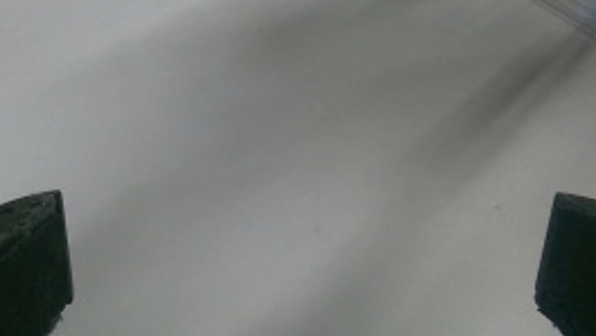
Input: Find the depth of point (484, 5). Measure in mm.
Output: Approximately 272 mm
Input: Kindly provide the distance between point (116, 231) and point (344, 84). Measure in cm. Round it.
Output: Approximately 12 cm
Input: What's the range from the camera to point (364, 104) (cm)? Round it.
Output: Approximately 21 cm
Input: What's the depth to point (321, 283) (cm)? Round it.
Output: Approximately 16 cm
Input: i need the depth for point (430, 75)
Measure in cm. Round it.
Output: Approximately 23 cm
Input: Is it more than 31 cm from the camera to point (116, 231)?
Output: No
